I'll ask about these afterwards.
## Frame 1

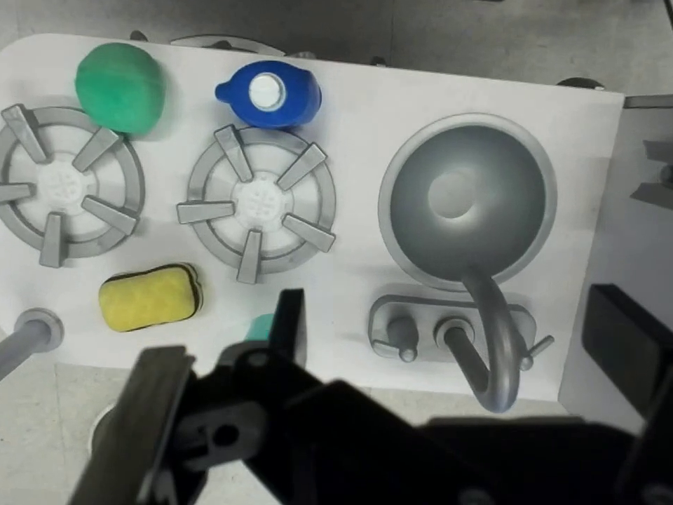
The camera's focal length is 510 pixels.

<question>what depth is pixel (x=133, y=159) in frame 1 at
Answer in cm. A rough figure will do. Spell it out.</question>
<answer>Forty-seven centimetres</answer>
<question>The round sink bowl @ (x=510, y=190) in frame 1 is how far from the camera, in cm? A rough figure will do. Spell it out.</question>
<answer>Forty-six centimetres</answer>
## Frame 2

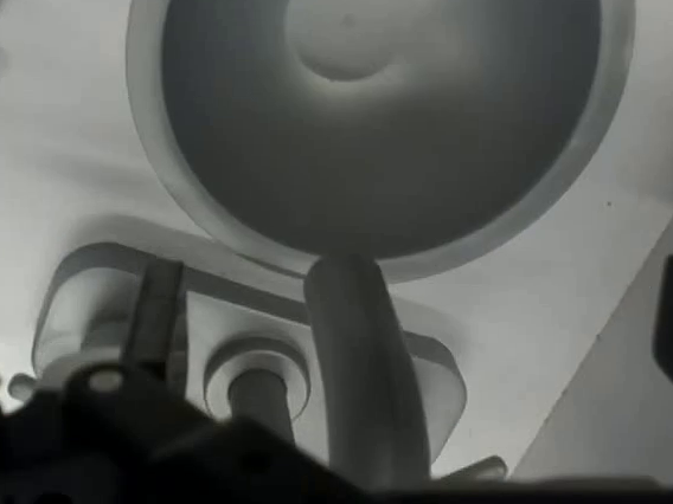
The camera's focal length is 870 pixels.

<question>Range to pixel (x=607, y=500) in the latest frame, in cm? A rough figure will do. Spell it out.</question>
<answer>Ten centimetres</answer>
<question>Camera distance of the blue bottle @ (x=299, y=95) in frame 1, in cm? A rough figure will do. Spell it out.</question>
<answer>Thirty-nine centimetres</answer>
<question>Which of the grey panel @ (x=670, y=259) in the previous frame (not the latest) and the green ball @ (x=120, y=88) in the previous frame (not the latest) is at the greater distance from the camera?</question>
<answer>The green ball</answer>
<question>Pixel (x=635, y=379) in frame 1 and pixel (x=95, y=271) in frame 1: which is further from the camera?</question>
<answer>Pixel (x=95, y=271) in frame 1</answer>
